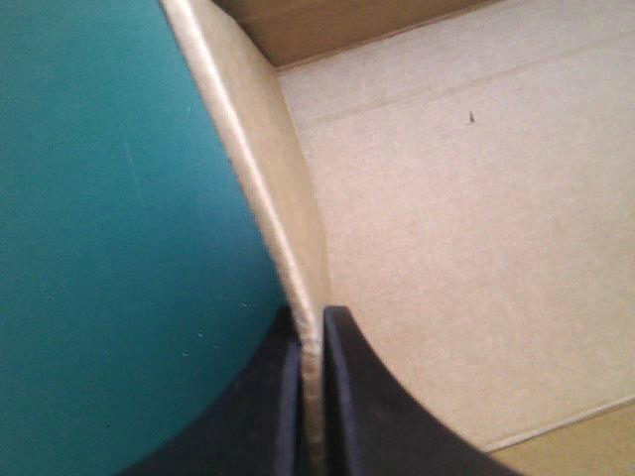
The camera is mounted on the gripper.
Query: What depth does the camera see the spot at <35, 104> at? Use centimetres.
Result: Looking through the camera, the spot at <35, 104> is about 28.9 cm away.
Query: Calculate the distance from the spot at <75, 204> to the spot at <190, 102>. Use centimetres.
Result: The Euclidean distance from the spot at <75, 204> to the spot at <190, 102> measures 8.8 cm.
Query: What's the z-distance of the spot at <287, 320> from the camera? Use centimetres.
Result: The camera is separated from the spot at <287, 320> by 10.6 cm.
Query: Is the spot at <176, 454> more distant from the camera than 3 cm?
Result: Yep
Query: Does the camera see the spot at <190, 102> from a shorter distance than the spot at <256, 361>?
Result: Nope
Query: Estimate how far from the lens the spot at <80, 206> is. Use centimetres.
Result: From the look of it, the spot at <80, 206> is 28.4 cm from the camera.
